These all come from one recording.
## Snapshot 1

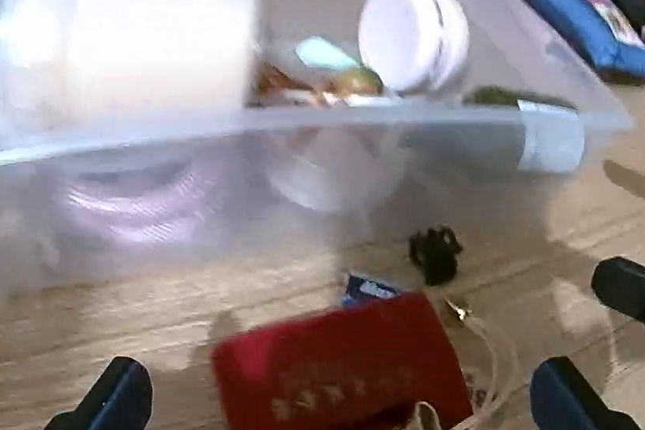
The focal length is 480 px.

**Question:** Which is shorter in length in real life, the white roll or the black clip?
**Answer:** The black clip.

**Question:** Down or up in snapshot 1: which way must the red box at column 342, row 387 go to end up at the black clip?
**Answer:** Up.

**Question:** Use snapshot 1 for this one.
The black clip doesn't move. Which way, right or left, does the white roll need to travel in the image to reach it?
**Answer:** Right.

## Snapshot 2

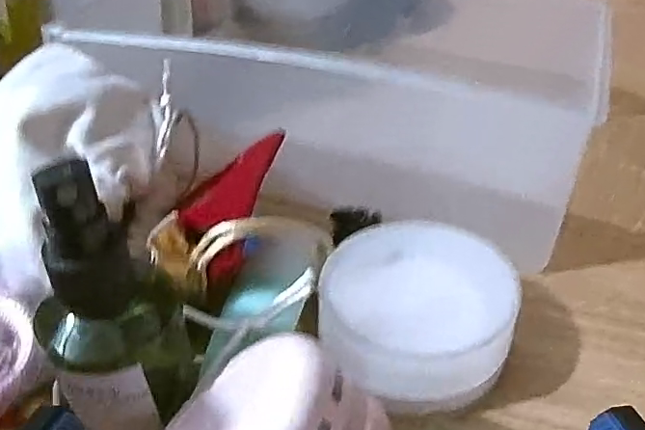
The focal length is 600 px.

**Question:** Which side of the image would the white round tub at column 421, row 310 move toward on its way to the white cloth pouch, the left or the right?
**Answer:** Left.

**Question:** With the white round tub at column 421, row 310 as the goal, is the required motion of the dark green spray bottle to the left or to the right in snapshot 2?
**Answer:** Right.

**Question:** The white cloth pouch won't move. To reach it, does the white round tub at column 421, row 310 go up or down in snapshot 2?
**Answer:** Up.

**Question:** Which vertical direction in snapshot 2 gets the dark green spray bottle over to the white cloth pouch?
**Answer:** Up.

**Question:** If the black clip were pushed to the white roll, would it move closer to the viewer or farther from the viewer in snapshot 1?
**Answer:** Closer.

